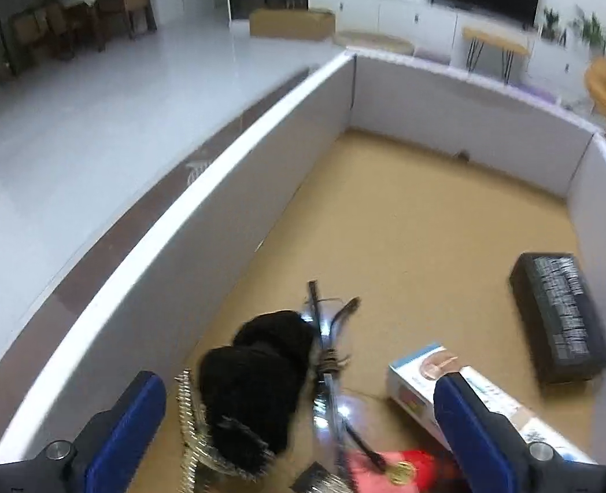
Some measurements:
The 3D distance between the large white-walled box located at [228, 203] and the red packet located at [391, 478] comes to 17.8 cm.
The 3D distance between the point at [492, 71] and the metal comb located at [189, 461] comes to 282.2 cm.
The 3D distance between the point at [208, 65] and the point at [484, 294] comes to 251.6 cm.
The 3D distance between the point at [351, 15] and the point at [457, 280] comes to 290.7 cm.
